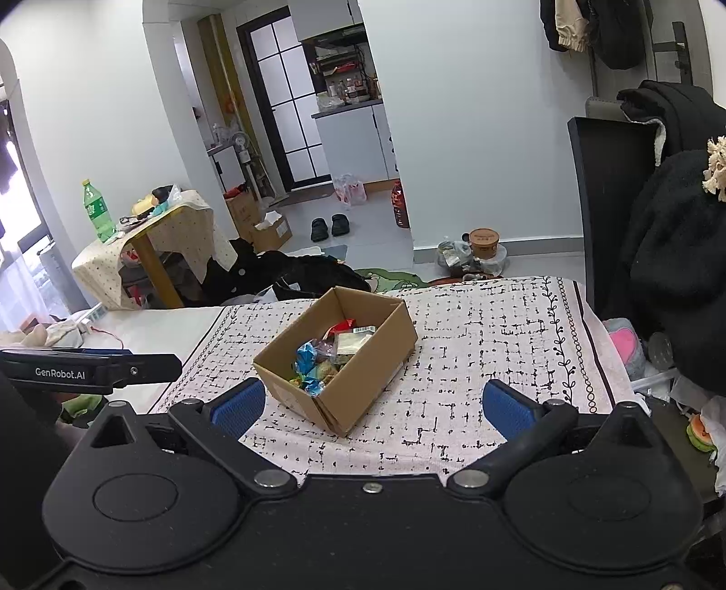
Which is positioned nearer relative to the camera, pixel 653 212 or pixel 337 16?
pixel 653 212

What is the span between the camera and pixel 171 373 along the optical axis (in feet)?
0.624

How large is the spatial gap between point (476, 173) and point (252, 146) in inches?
101.32

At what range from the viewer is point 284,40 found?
2479mm

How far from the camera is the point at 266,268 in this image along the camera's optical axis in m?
1.773

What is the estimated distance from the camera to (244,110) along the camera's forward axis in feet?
9.581

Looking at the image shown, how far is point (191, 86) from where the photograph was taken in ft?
8.100

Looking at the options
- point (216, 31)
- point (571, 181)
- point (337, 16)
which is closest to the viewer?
point (571, 181)

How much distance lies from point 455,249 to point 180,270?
1.459m

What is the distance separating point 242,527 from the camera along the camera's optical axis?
42 millimetres

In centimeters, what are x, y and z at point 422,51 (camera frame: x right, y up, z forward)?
(19.9, 100.0, 110.1)

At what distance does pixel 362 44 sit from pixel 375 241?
1959 mm

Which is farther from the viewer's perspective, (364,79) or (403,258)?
(364,79)

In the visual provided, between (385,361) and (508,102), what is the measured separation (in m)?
1.253

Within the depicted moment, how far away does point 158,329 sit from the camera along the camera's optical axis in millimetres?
833

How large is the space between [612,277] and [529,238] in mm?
1165

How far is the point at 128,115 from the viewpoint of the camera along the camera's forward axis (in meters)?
1.348

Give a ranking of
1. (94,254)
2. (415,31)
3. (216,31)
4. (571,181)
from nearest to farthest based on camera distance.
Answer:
(94,254) → (415,31) → (571,181) → (216,31)

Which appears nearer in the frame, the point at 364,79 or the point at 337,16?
the point at 337,16

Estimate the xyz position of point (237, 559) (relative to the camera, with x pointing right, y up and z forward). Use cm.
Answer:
(-2.0, -3.8, 3.5)

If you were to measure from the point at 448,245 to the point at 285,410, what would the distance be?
1163mm

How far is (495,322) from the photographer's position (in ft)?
1.784

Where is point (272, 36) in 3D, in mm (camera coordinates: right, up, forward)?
(-990, 2553, 2470)
